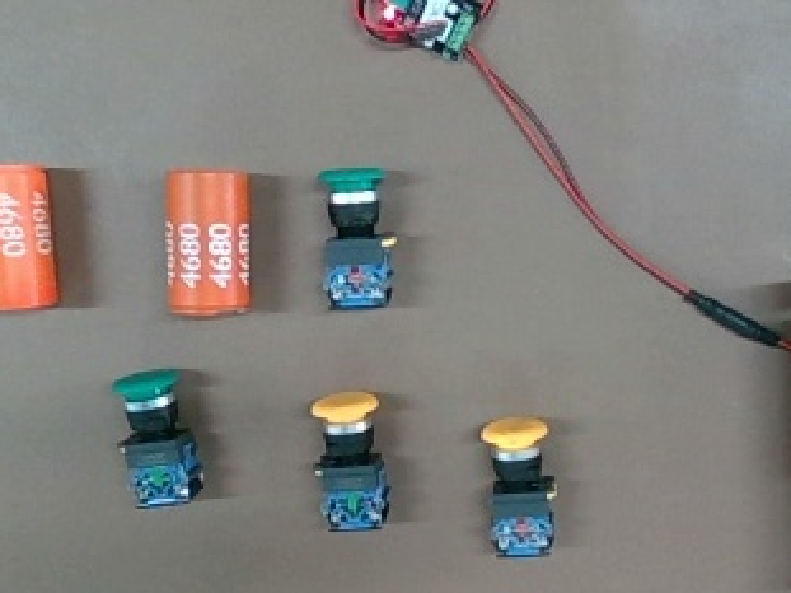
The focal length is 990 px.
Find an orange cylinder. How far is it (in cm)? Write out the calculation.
Pixel: (3, 199)
Opposite edges: (1, 167), (14, 309)
Size in the image = √((14 - 1)² + (309 - 167)²) = 143 px
Real size ≈ 7.9 cm
Depth = focal length × real size / size in the image = 990 × 7.9 / 143 = 54.7 cm
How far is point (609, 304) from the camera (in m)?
0.581
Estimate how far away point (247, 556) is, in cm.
61.5
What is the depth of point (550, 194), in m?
0.572
